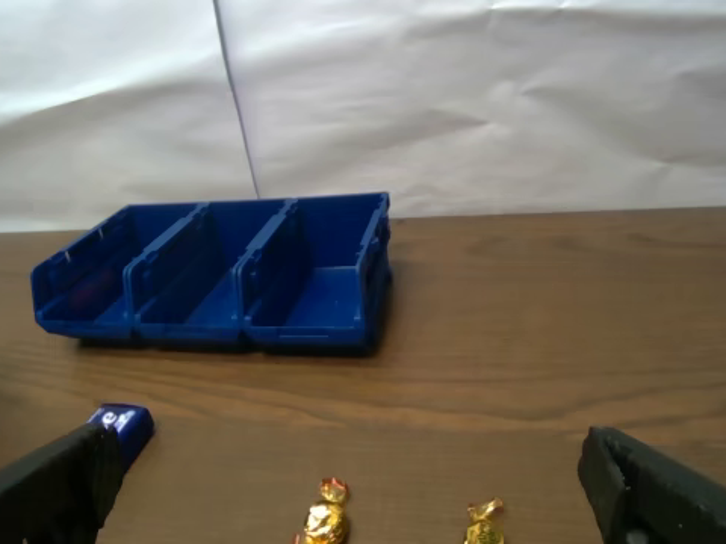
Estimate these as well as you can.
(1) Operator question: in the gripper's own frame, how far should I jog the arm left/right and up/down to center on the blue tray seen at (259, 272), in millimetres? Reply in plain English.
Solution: To center the blue tray seen at (259, 272) on the tool axis, the gripper moves 83mm left and 113mm down.
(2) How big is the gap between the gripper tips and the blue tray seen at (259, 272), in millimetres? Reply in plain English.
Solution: From the end effector fingertips to the blue tray seen at (259, 272) it is 313mm.
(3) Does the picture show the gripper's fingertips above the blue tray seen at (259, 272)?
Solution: No.
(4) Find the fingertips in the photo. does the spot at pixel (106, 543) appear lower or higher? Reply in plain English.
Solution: The spot at pixel (106, 543) is lower in the photo.
